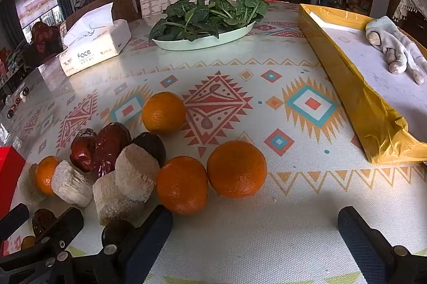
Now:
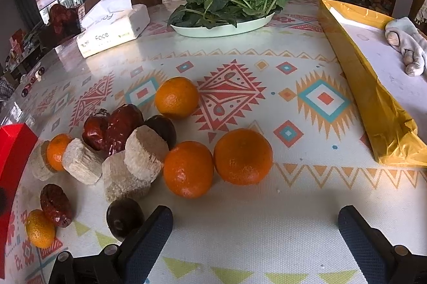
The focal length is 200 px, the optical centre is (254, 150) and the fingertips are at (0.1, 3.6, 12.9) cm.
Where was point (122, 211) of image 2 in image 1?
[117, 234]
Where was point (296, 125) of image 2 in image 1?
[286, 133]
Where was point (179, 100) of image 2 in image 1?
[166, 115]
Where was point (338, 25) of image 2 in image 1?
[319, 29]
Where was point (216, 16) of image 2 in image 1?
[198, 28]
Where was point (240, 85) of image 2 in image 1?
[226, 96]
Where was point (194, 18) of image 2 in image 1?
[175, 31]
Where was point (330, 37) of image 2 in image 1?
[312, 42]
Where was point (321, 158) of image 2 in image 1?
[315, 163]
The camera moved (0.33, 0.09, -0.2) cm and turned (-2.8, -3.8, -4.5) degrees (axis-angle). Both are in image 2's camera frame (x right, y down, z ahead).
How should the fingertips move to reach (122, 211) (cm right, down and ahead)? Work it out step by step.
Same point in image 1: (117, 234)
Lens distortion: too large to triangulate
Estimated depth ≈ 9.0 cm
Right of the camera ≈ -7.5 cm
Down from the camera ≈ 3.5 cm
From the fingertips = (right, down, depth) - fingertips = (-7.5, 3.5, 9.0) - (0.1, 3.6, 12.9) = (-7.6, -0.1, -3.9) cm
Between the fingers? no
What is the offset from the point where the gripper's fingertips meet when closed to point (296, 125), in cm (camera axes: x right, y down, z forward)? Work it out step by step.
Same point in image 1: (286, 133)
Lens distortion: small
Corrected for the turn = (286, 133) rotated by (2.8, 3.8, 4.5) degrees = (302, 126)
Disparity in x = 302 - 296 = 6 px, too small to triangulate
Estimated depth ≈ 15.2 cm
Right of the camera = (x - centre x) · depth / focal length = (296 - 254) · 15.2 / 200 = 3.2 cm
Down from the camera = (y - centre y) · depth / focal length = (125 - 150) · 15.2 / 200 = -1.9 cm
From the fingertips = (right, down, depth) - fingertips = (3.2, -1.9, 15.2) - (0.1, 3.6, 12.9) = (3.1, -5.5, 2.3) cm
Between the fingers? no
